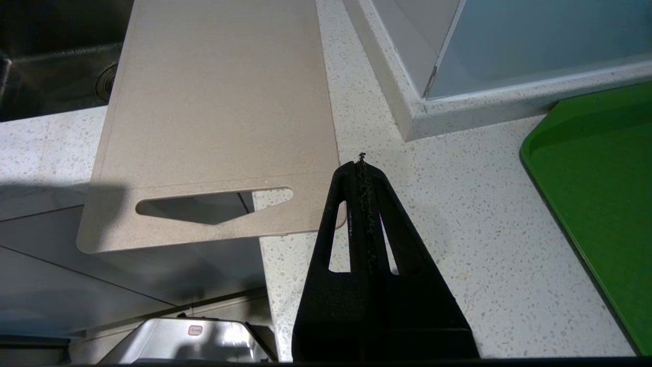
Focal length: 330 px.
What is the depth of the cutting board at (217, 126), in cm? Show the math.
True span ≈ 25.1 cm
Edges: (103, 126), (333, 126)
Span in pixels = 333 − 103 = 230 px
Depth = focal length × true span / span in pixels = 330 × 25.1 / 230 = 36.0 cm
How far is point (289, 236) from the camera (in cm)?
30.6
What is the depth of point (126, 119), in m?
0.360
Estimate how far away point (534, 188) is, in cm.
33.6
